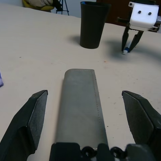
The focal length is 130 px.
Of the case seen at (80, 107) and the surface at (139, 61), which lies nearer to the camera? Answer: That's the case seen at (80, 107).
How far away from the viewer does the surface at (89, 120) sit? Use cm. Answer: Maybe 15.8 centimetres.
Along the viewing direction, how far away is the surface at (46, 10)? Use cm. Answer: Estimated at 152.7 centimetres.
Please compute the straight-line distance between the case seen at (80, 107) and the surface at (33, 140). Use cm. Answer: Best guess: 9.7 centimetres.
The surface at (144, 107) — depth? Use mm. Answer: 90 millimetres or so.
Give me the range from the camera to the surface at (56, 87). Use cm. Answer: Roughly 23.8 centimetres from the viewpoint.
